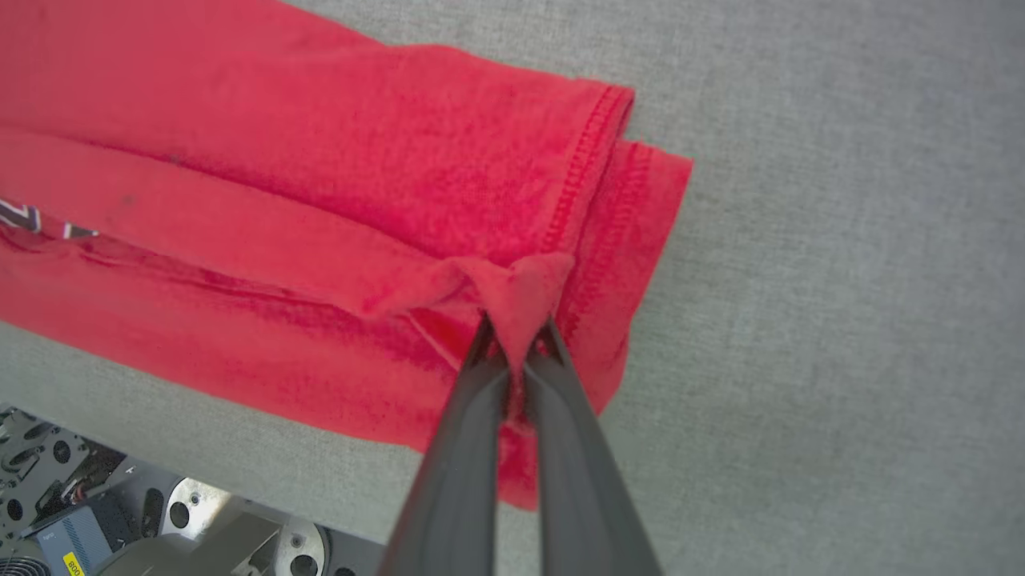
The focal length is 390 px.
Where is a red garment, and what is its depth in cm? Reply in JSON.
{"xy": [339, 189], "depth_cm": 13.1}
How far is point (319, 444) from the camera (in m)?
0.152
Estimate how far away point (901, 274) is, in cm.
12.4
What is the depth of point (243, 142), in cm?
13.4
